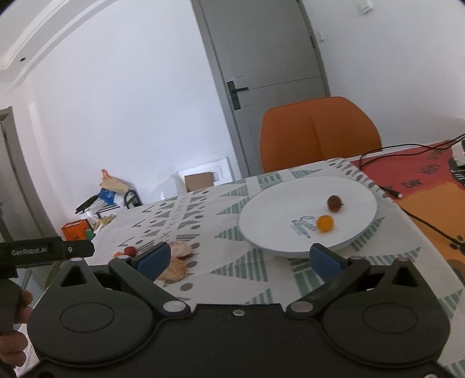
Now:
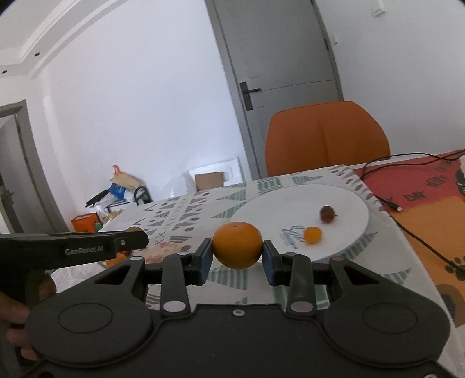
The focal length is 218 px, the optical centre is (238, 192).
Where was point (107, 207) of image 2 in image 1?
[97, 213]
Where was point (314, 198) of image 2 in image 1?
[320, 189]
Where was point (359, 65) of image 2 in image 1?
[346, 61]
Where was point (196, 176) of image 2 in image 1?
[186, 177]
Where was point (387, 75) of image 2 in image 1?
[375, 70]
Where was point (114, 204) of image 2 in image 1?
[104, 210]
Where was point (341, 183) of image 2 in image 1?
[341, 174]
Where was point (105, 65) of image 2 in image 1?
[91, 68]
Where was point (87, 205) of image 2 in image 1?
[77, 211]
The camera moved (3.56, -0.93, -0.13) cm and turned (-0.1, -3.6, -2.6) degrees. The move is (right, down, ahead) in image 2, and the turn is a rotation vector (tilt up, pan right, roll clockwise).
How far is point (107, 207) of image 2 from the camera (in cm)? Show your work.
Same point in image 1: (97, 213)
Lens distortion: too large to triangulate
Depth by eye: about 191.0 cm
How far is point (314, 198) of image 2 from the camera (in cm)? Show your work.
Same point in image 1: (320, 189)
Lens distortion: small
Without the rotation = (320, 189) rotated by (0.1, 3.6, 2.6) degrees = (336, 193)
Parallax in x = 336 - 314 = 22 px
Pixels from centre = 336 - 238 = 98 px
Depth = (focal length * move right - pixels from centre * move ahead) / parallax = (218 * 3.56 - 98 * (-0.13)) / 22 = (776.08 - (-12.74)) / 22 = 788.82 / 22 = 35.9 cm
